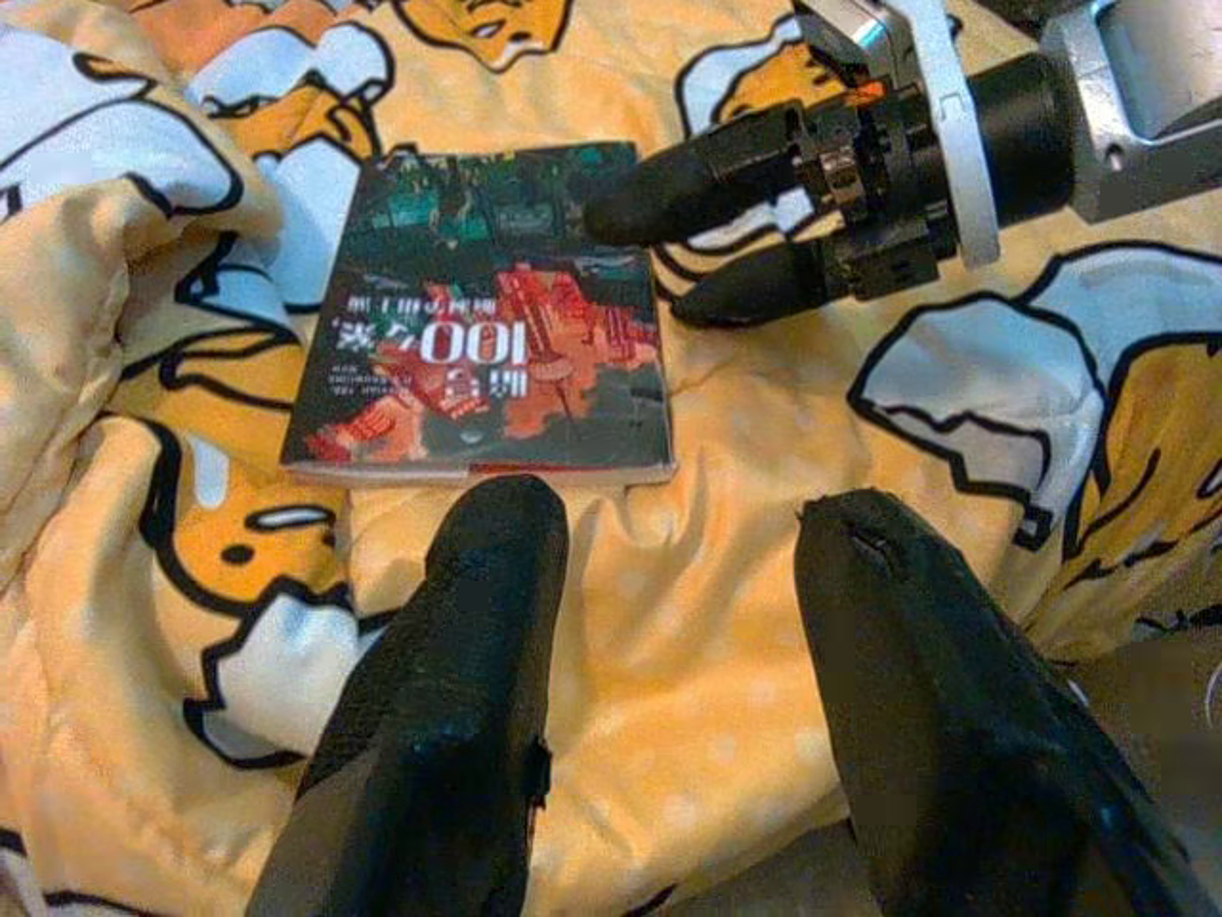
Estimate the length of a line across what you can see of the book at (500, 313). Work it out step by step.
True size ≈ 13.8 cm
Edges: (320, 315), (656, 313)
Size in the image = sqrt((656 - 320)^2 + (315 - 313)^2) = 336 px
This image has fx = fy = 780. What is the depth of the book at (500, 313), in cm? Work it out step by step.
Distance from the camera = focal length * true size / size in the image = 780 * 13.8 / 336 = 32.0 cm
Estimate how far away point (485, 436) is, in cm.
28.6
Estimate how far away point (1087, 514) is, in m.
0.317
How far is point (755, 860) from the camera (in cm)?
27.8
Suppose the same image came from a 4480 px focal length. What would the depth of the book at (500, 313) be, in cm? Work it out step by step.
Distance from the camera = focal length * true size / size in the image = 4480 * 13.8 / 336 = 184.0 cm
